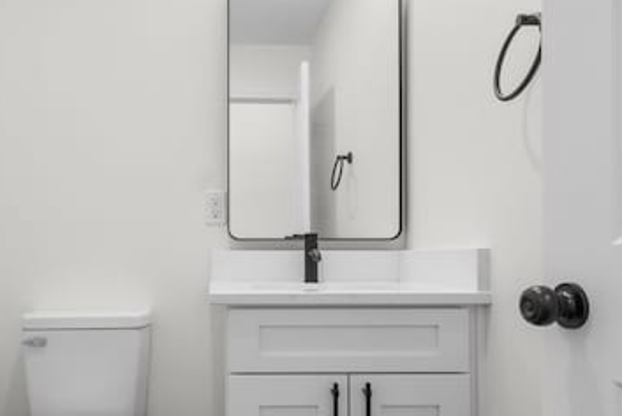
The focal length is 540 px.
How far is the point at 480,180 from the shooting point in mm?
1404

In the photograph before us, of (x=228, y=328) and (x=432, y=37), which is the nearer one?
(x=228, y=328)

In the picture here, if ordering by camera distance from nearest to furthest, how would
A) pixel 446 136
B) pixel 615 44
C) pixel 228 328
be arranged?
pixel 615 44, pixel 228 328, pixel 446 136

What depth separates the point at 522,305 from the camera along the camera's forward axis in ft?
2.35

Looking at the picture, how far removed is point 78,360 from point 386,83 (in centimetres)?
135

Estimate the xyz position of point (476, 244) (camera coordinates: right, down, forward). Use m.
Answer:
(0.40, 0.09, 1.43)

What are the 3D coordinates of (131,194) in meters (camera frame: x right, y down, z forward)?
(-0.62, -0.05, 1.76)

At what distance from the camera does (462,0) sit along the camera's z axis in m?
1.50

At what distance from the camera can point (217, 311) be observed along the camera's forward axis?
179 centimetres

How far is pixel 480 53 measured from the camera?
1407 mm

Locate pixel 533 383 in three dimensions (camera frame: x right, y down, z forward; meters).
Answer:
(0.44, 0.36, 1.18)

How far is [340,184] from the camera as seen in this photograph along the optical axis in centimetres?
185

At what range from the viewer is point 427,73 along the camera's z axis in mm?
1750

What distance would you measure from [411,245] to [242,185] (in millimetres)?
597

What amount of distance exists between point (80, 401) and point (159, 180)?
76cm

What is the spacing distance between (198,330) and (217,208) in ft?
1.38

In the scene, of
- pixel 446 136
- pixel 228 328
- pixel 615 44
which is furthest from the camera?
pixel 446 136

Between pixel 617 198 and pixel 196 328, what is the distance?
1398 millimetres

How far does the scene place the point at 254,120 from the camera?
5.99 feet

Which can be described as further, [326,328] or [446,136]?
[446,136]

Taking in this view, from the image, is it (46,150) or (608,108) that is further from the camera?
(46,150)

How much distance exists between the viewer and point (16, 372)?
1663mm

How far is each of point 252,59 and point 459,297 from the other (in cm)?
102
